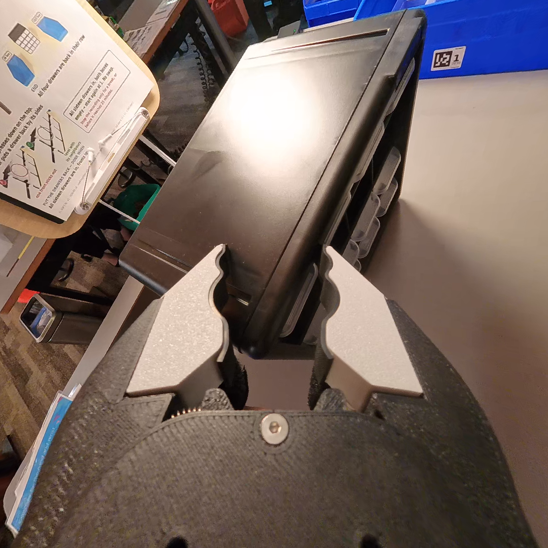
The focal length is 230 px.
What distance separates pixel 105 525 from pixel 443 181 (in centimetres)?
42.9

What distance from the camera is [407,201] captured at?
13.24 inches

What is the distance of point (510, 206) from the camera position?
0.284m

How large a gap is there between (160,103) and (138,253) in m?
3.463

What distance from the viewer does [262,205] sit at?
0.153m

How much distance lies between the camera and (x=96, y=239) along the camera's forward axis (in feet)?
5.978

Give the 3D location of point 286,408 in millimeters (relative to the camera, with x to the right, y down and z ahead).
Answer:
(17, 180, 308)

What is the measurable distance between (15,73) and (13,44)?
0.108 feet

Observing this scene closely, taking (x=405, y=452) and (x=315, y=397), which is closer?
(x=405, y=452)

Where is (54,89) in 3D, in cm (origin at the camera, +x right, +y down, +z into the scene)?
(-31.3, -26.3, 32.8)

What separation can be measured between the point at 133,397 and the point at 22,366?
121.98 inches

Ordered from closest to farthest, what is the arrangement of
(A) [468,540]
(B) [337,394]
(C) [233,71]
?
(A) [468,540]
(B) [337,394]
(C) [233,71]

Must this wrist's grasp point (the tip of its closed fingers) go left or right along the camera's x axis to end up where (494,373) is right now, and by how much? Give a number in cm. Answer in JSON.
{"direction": "right", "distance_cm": 23.1}

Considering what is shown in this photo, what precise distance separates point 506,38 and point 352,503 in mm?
535

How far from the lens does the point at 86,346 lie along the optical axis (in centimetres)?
184.0

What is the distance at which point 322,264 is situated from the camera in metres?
0.126

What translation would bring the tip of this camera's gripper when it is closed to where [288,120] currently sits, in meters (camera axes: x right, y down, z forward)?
(0.010, -0.098, 0.018)

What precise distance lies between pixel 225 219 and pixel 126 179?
2.804m

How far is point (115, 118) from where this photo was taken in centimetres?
38.4

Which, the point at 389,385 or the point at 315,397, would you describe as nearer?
the point at 389,385

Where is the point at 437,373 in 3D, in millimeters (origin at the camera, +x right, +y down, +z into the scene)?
(47, 28, 65)

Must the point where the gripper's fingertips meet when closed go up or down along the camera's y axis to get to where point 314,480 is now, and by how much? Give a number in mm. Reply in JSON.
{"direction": "down", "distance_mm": 55}

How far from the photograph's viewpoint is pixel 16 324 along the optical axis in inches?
91.65

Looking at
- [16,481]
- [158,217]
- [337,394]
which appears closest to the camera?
[337,394]

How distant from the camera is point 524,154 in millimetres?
297

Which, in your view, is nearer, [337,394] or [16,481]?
[337,394]

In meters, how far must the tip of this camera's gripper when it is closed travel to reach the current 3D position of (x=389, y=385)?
0.106
